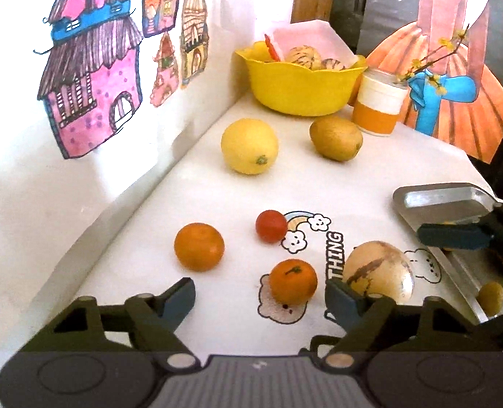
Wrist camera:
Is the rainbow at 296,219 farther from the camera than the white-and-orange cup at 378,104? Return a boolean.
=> false
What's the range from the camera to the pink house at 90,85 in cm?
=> 11.9 cm
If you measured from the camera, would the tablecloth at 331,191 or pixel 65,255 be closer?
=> pixel 65,255
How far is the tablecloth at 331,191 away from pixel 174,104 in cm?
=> 17.2 cm
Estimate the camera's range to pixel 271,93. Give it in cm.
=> 38.3 cm
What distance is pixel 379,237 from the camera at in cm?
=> 21.8 cm
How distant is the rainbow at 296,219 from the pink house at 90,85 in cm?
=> 18.3 cm
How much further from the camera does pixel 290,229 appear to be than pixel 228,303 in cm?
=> 5.9 cm
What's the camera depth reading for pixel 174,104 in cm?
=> 21.8 cm
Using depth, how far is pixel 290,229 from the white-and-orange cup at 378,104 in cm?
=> 29.4 cm
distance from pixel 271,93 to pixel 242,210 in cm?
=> 23.5 cm
